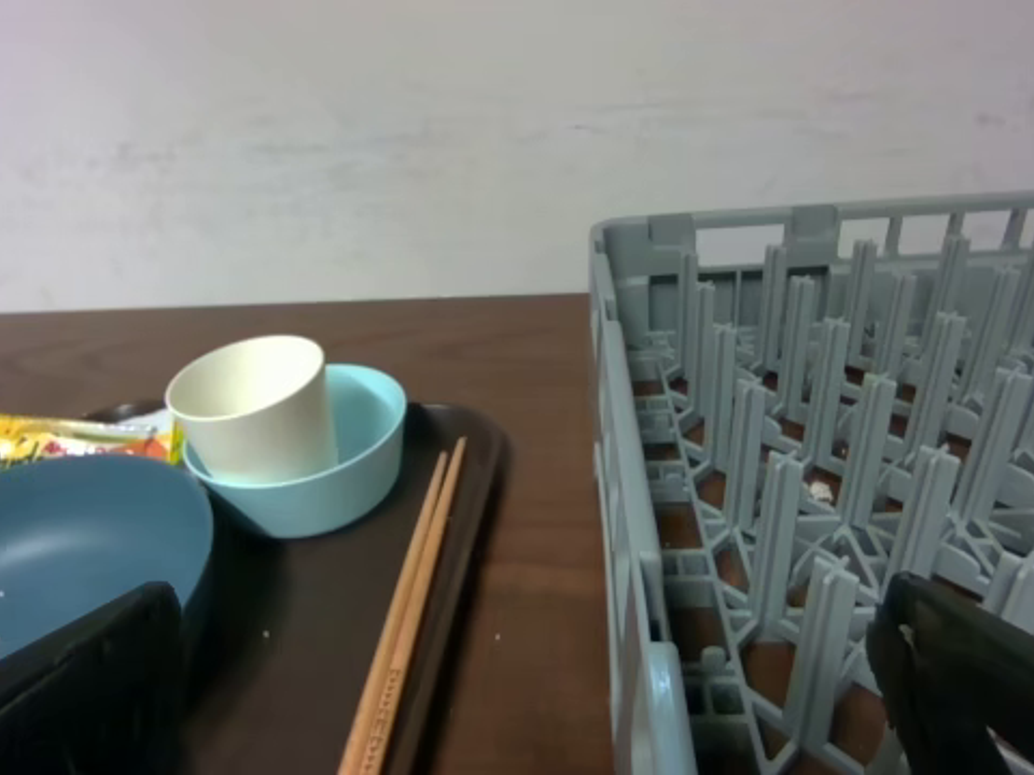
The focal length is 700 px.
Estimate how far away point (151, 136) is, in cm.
59.2
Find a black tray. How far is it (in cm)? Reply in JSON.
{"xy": [300, 590], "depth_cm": 33.4}
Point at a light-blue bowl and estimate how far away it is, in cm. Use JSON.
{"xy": [315, 504], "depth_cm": 34.7}
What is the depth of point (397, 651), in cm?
29.4
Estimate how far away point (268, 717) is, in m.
0.275
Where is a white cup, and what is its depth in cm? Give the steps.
Location: (268, 453)
Endpoints: (182, 422), (327, 402)
Size in the image = √((327 - 182)² + (422 - 402)²) = 146 px
True size ≈ 6.6 cm
Depth = focal length · true size / size in the image = 700 · 6.6 / 146 = 31.6 cm
